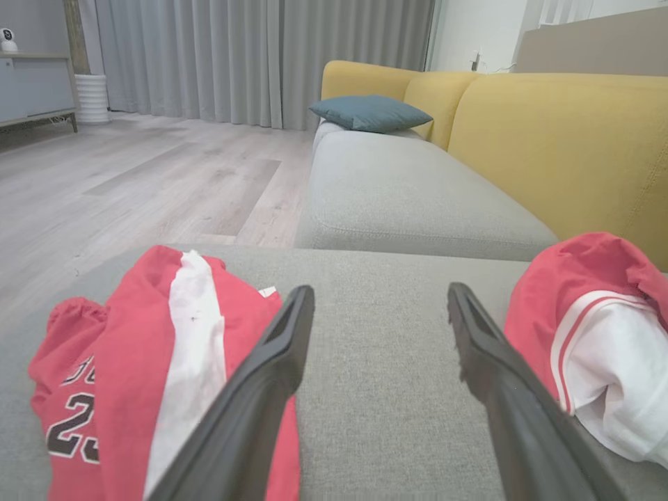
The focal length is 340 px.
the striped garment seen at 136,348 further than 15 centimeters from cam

Yep.

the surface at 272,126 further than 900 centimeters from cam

Nope.

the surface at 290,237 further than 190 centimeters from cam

Nope.

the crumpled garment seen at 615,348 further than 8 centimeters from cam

Yep.

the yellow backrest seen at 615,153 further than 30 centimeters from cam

Yep.

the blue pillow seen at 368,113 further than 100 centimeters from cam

Yep.

